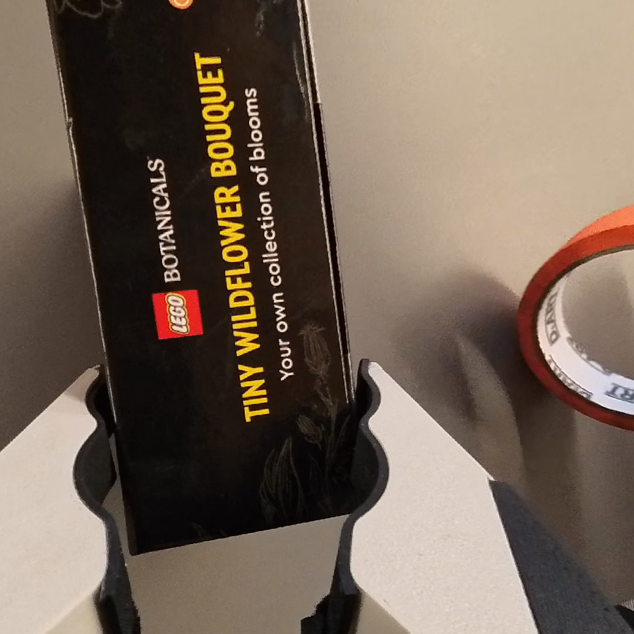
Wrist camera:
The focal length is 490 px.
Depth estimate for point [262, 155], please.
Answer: 4.6 in.
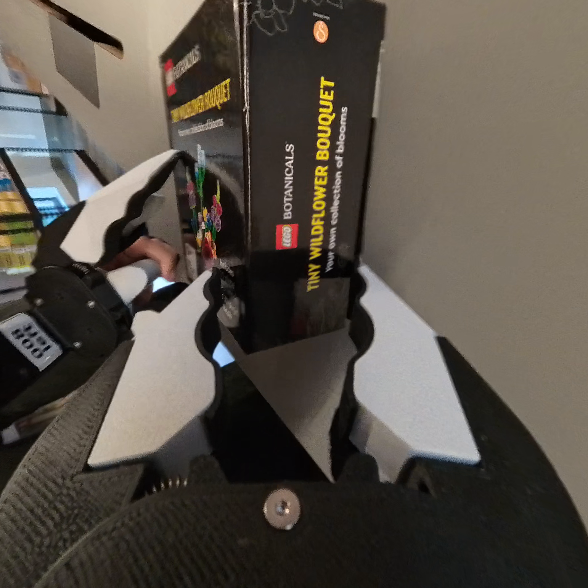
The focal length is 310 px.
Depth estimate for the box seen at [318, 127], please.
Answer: 4.5 in.
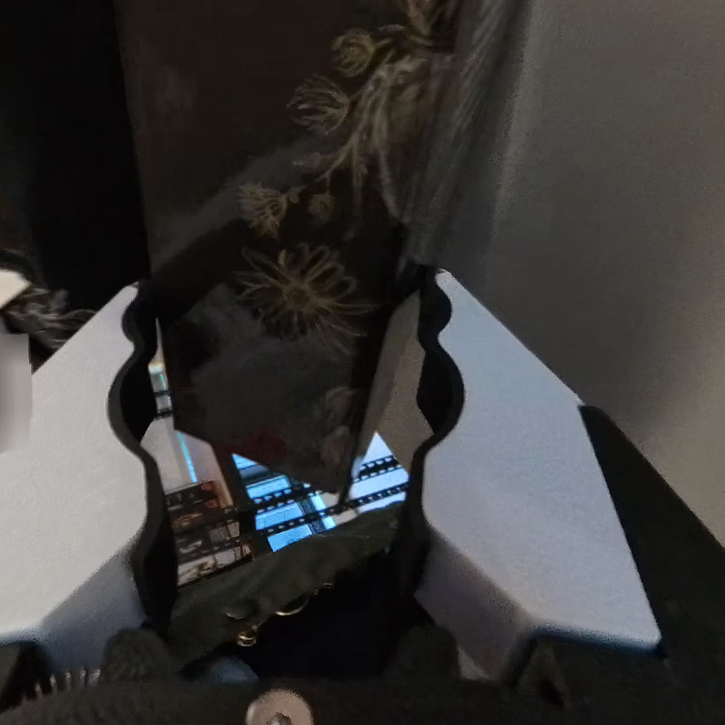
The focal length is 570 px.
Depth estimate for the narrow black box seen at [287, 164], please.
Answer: 3.8 in.
